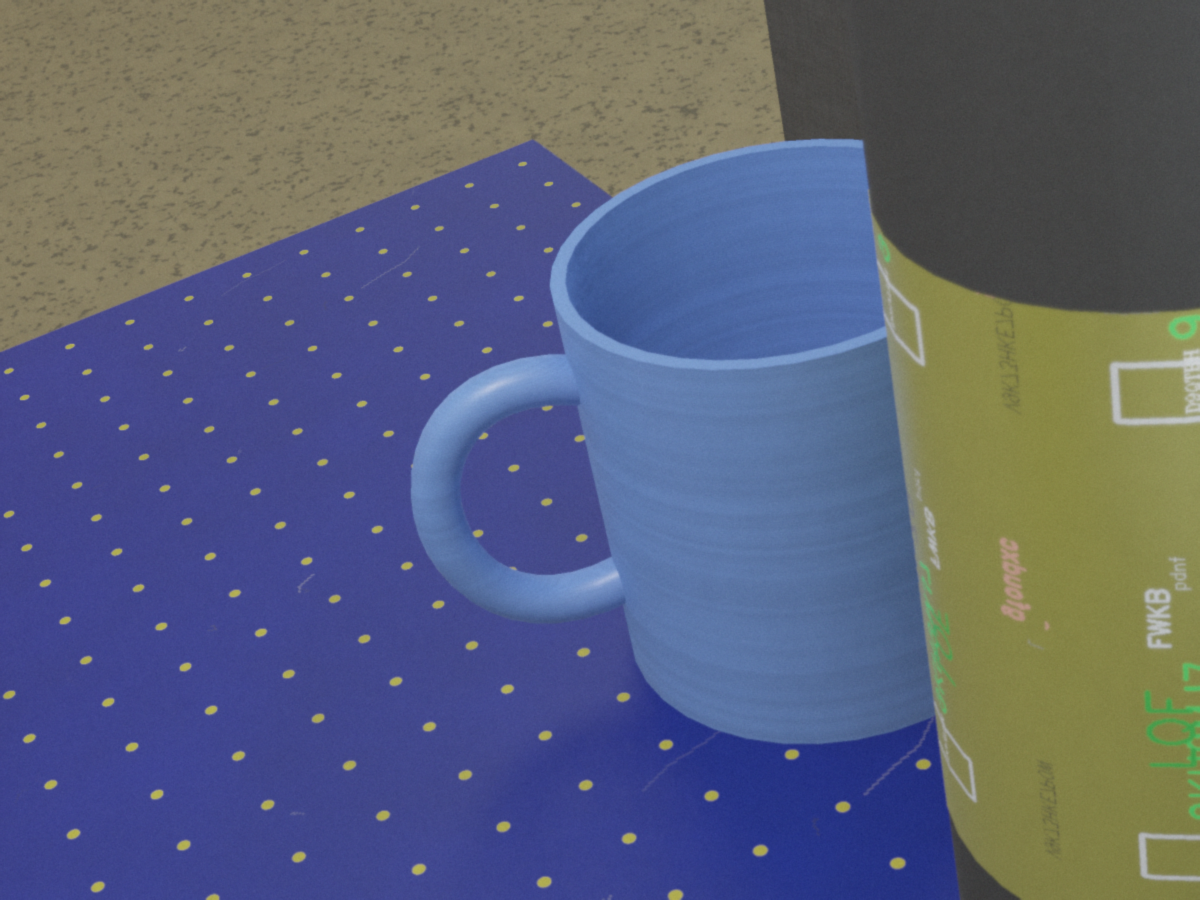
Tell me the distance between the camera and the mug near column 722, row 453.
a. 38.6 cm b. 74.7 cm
a
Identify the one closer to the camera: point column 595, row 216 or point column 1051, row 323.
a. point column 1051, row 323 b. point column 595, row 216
a
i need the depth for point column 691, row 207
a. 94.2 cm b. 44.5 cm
b
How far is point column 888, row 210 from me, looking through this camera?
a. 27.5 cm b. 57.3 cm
a
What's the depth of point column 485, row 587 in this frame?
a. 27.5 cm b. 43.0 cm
b
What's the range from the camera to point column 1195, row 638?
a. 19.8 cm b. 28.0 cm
b
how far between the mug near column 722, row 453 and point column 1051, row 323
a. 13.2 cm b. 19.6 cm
a
